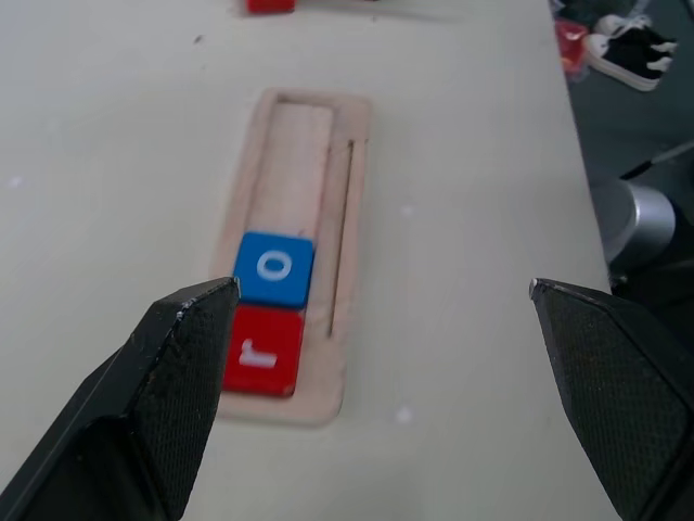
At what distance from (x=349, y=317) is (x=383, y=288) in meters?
0.02

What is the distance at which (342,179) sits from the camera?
0.675 feet

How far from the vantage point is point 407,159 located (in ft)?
0.72

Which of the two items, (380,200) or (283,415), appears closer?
(283,415)

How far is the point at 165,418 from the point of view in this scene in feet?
0.22

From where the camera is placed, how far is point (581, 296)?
0.276ft

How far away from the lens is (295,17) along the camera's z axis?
0.26m

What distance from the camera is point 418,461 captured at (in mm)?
155

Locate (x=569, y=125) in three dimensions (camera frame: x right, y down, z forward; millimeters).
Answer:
(128, -79, 242)

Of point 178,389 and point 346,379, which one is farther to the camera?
point 346,379

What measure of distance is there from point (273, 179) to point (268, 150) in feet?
0.06

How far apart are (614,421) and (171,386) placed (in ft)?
0.24

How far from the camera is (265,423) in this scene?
159 mm

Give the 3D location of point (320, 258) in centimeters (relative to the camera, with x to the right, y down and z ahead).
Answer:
(-1.1, -0.2, 18.5)

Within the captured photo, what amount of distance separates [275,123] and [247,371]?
12.9cm

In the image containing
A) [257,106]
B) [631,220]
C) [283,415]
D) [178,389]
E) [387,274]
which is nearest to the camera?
[178,389]

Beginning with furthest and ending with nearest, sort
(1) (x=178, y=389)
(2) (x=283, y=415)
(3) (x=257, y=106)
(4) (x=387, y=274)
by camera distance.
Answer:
(3) (x=257, y=106)
(4) (x=387, y=274)
(2) (x=283, y=415)
(1) (x=178, y=389)

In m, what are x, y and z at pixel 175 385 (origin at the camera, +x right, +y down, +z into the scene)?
(-0.028, 0.020, 0.069)

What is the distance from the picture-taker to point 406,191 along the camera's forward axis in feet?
0.69

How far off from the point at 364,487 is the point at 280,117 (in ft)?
0.58

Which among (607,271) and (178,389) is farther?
(607,271)

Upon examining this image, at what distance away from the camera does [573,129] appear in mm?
241

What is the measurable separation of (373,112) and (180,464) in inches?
8.03
